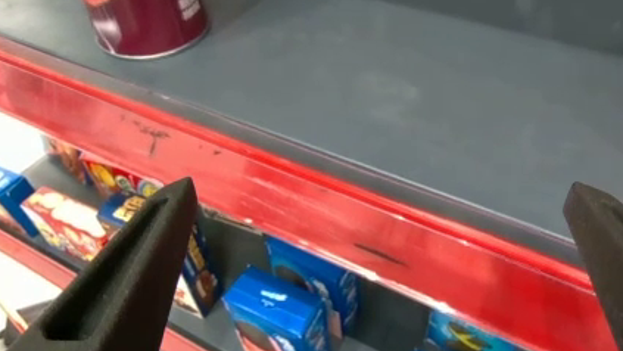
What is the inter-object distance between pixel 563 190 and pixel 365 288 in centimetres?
47.0

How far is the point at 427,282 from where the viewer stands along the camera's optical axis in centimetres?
20.7

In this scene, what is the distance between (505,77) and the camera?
0.25 meters

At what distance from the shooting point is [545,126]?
22.6 centimetres

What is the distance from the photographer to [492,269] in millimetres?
187

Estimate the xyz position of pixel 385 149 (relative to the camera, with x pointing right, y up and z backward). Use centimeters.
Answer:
(3.5, 1.2, -22.4)

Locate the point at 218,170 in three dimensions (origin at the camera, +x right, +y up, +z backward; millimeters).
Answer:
(-47, 2, -252)

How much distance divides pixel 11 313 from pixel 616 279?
146.2 centimetres

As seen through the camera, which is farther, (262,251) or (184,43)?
(262,251)

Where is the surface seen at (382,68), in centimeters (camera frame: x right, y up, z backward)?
(4.0, 5.9, -26.8)

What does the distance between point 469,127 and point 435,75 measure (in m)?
0.04

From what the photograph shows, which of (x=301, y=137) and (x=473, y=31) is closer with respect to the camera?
(x=301, y=137)

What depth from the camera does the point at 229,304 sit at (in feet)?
1.68

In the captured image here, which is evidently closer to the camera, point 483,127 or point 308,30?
point 483,127

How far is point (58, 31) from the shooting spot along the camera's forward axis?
1.057 ft

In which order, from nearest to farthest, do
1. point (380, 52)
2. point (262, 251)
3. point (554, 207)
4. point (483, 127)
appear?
point (554, 207) → point (483, 127) → point (380, 52) → point (262, 251)

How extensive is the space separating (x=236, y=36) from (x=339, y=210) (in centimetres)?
14.4

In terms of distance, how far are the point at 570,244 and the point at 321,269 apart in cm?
36.4

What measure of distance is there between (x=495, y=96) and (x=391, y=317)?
432 millimetres

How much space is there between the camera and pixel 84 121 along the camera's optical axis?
0.30 m

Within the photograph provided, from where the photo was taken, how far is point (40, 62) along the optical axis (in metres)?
0.30

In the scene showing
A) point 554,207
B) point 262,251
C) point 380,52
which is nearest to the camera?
point 554,207

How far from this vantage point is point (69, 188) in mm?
842
